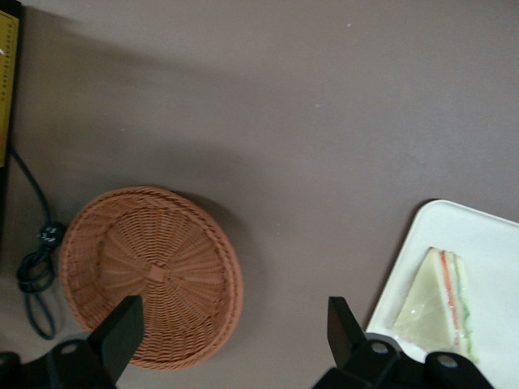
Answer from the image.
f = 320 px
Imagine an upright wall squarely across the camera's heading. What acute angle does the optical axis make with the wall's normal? about 78°
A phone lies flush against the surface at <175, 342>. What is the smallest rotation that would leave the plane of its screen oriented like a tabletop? about 45°
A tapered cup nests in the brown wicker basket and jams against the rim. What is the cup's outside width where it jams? about 0.27 meters
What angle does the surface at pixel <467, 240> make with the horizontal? about 0°
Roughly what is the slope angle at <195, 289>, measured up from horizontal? about 2°
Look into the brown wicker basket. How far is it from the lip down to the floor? about 0.05 meters
